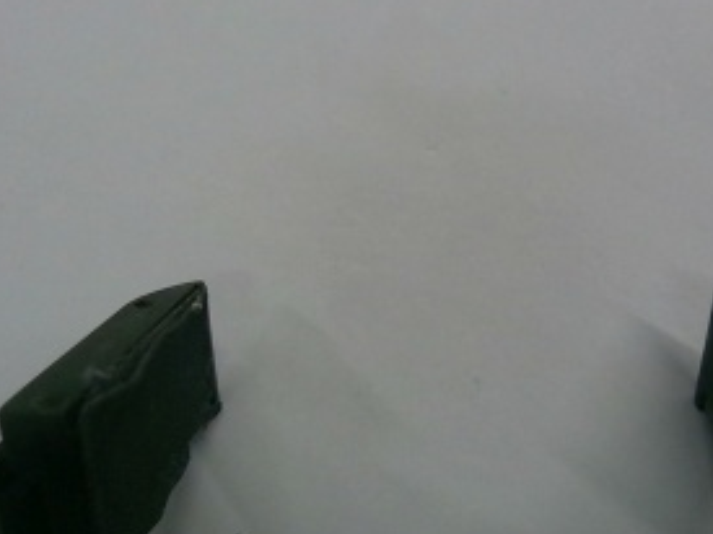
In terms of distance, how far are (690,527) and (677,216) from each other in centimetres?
6.1

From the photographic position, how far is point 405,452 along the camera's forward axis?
0.096 metres

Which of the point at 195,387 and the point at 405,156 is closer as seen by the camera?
the point at 195,387

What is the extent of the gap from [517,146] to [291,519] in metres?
0.089

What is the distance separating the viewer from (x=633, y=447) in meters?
0.093

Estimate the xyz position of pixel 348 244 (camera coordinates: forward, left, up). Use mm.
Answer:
(116, 1, 5)

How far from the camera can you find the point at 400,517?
9.1 centimetres

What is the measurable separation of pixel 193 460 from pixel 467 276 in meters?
0.060

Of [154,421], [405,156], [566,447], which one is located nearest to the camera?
[154,421]

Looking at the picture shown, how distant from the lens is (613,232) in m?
0.113

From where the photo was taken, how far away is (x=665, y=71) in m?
0.133

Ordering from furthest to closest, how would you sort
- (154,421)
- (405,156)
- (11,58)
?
(11,58), (405,156), (154,421)

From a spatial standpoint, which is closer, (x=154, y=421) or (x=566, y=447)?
(x=154, y=421)

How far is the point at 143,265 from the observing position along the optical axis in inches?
4.66

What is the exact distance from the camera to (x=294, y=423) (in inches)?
3.94

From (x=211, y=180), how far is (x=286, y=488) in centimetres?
6.8

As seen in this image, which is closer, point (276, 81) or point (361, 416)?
point (361, 416)

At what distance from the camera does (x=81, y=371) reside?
65 millimetres

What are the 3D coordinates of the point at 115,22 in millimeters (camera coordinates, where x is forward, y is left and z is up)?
(156, 63, 65)

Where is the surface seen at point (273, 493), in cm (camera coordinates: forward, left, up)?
(9.5, 1.4, -3.8)

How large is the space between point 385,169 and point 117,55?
7.8 centimetres

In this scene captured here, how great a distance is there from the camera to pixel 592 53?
0.138 metres
